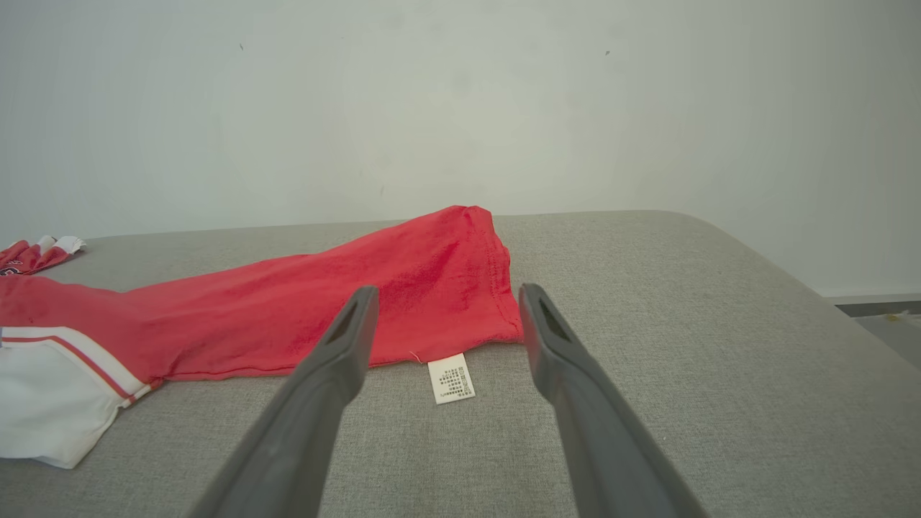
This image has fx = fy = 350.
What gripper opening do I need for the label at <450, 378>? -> around 0.026 metres
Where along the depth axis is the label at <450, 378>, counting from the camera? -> around 0.240 metres
